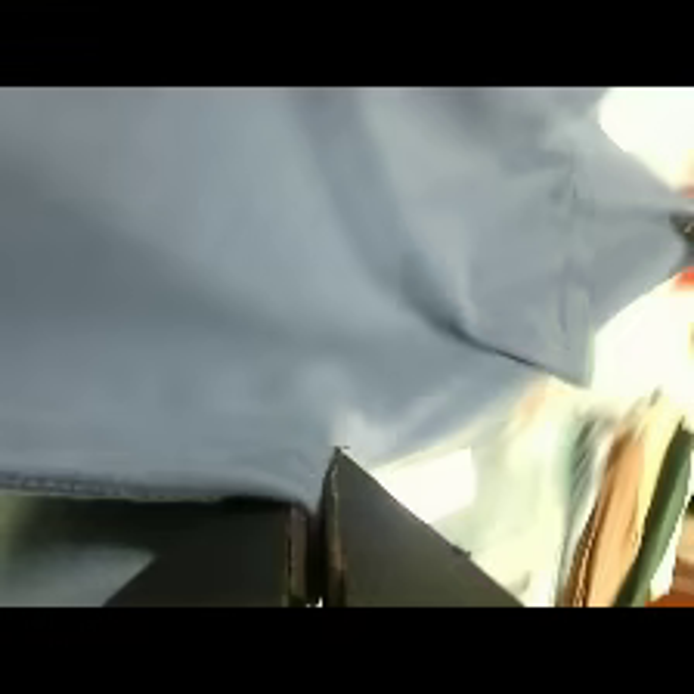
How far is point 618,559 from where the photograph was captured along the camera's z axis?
97.6 centimetres

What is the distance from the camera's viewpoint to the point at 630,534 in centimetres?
101.6

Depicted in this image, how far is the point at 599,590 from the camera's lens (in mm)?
925

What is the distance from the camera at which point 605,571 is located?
936 mm

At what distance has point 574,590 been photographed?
2.944ft
